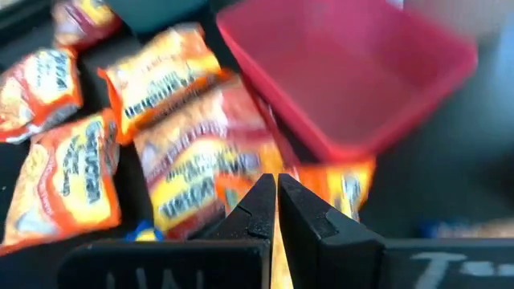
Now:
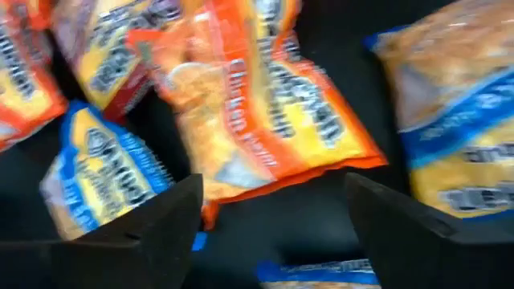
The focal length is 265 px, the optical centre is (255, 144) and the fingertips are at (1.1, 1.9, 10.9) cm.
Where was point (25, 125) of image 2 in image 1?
[74, 229]
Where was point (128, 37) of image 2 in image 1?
[214, 180]
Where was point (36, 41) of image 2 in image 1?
[112, 153]
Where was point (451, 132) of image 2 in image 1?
out of view
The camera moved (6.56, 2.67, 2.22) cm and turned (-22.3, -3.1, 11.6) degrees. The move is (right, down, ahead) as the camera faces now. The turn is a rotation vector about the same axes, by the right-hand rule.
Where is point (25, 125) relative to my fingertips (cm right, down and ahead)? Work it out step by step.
In image 1: (74, 229)
Lens distortion: small
Corrected for the turn = (74, 229) rotated by (22.3, 3.1, -11.6) degrees = (114, 152)
Shift in x = 114 - 25 = 89 px
Pixels from centre = 114 - 255 = -141 px
Depth = (focal length * move right - pixels from centre * move ahead) / shift = (265 * 6.56 - (-141) * 2.22) / 89 = (1738.4 - (-313.02)) / 89 = 2051.42 / 89 = 23.0 cm
Right of the camera ≈ -20.3 cm
Down from the camera ≈ -1.6 cm
Offset = (right, down, depth) - fingertips = (-20.3, -1.6, 23.0) - (1.1, 1.9, 10.9) = (-21.4, -3.5, 12.1) cm
Between the fingers? no
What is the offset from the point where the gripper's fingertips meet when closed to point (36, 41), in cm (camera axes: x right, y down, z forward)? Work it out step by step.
In image 1: (112, 153)
Lens distortion: small
Corrected for the turn = (112, 153) rotated by (22.3, 3.1, -11.6) degrees = (119, 76)
Shift in x = 119 - 36 = 83 px
Pixels from centre = 119 - 255 = -136 px
Depth = (focal length * move right - pixels from centre * move ahead) / shift = (265 * 6.56 - (-136) * 2.22) / 83 = (1738.4 - (-301.92)) / 83 = 2040.32 / 83 = 24.6 cm
Right of the camera ≈ -20.6 cm
Down from the camera ≈ -9.7 cm
Offset = (right, down, depth) - fingertips = (-20.6, -9.7, 24.6) - (1.1, 1.9, 10.9) = (-21.7, -11.6, 13.7) cm
Between the fingers? no
